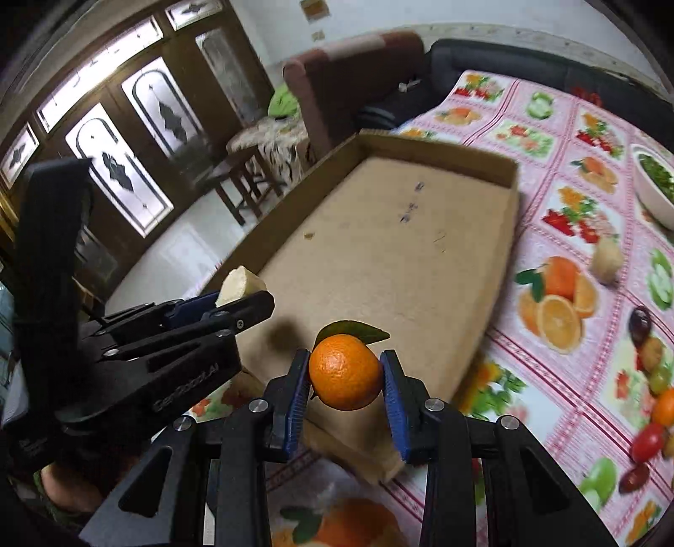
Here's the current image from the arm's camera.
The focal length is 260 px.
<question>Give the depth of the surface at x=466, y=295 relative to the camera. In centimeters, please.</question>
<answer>Its depth is about 17.8cm.</answer>
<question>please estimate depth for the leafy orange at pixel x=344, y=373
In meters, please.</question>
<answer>The depth is 0.099m.</answer>
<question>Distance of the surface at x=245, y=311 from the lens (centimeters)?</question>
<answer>I'd say 14.3cm.</answer>
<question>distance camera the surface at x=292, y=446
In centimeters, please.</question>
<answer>Maybe 6.6cm.</answer>
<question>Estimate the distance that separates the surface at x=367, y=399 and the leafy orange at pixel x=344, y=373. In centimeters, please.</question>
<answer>Looks like 1.6cm.</answer>
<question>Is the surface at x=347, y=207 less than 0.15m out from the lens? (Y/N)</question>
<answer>N.</answer>
